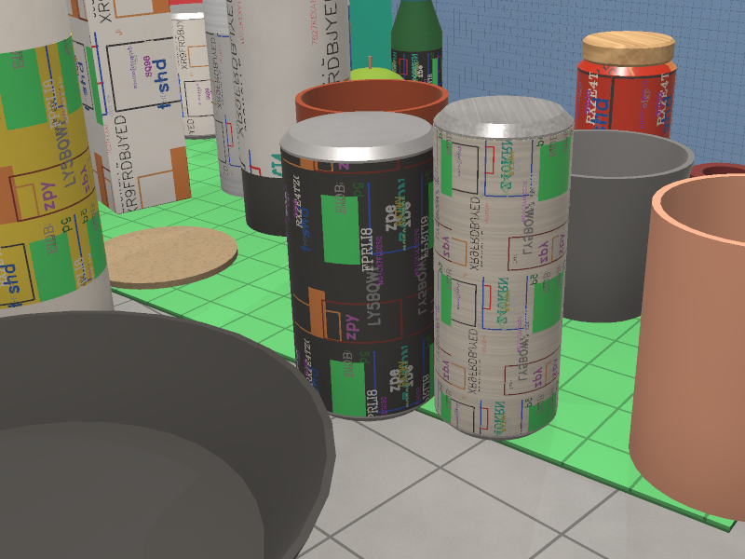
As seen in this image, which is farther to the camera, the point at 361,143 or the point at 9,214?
the point at 9,214

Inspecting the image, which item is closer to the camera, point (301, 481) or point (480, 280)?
point (301, 481)

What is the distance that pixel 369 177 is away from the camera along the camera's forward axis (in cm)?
35.7

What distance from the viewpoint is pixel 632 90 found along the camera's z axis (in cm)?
64.8

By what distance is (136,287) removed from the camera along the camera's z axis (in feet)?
1.775

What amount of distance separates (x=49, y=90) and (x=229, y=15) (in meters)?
0.187

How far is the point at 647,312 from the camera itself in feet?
1.133

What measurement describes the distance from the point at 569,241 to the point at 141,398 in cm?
21.8

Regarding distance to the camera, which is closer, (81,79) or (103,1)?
(103,1)

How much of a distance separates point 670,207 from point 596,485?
111 millimetres

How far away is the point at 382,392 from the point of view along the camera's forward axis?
395 millimetres

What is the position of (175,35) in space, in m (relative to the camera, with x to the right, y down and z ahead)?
(-0.169, -0.209, 0.802)

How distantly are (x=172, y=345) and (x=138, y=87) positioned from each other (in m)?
0.294

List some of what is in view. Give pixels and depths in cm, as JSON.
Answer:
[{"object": "coaster", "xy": [168, 256], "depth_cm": 57.6}]

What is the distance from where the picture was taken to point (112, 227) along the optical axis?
638 mm

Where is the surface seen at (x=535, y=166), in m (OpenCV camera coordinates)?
(0.059, -0.041, 0.338)

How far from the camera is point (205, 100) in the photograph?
825 mm

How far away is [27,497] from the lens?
36.1 centimetres
